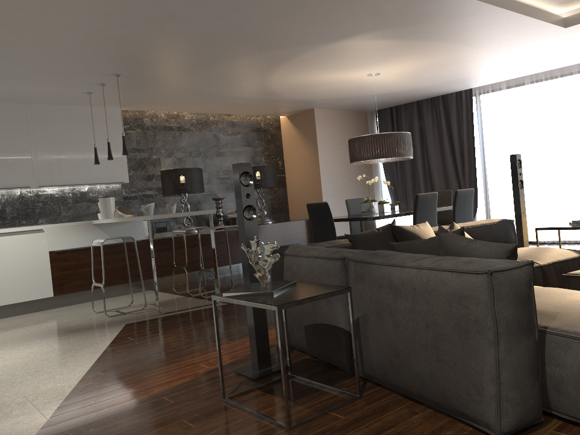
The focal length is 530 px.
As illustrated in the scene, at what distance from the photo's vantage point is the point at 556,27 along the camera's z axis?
5.00 metres

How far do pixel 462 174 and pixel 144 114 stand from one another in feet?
16.6

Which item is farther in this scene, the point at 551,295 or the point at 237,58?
the point at 237,58

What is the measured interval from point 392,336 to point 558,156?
6287mm

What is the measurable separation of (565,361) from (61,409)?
2594 millimetres

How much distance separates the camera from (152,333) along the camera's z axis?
4.70 meters

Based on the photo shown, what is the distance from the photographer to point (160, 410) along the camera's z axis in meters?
2.84

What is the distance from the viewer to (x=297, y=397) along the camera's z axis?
2769 mm

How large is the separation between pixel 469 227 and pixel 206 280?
14.4 ft

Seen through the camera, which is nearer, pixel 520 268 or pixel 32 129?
pixel 520 268

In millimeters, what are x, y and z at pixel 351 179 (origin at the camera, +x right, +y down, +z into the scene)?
(1076, -664, 9203)

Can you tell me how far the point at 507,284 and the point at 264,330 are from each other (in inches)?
66.0

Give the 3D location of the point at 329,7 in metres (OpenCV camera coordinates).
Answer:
(0.31, -1.65, 4.12)

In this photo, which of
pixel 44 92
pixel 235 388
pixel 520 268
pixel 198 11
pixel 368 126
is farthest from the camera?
pixel 368 126

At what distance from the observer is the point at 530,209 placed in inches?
309

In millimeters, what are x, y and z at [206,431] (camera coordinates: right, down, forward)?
(-380, 979, 2504)

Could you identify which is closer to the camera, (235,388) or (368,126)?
(235,388)

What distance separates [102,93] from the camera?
658cm

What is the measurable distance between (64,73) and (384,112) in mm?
5705

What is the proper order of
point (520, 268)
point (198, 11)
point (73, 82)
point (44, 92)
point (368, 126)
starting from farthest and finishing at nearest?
point (368, 126), point (44, 92), point (73, 82), point (198, 11), point (520, 268)

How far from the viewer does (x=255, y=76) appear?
6.21 m

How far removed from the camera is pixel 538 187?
7737 millimetres

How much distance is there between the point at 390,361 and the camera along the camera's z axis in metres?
2.53
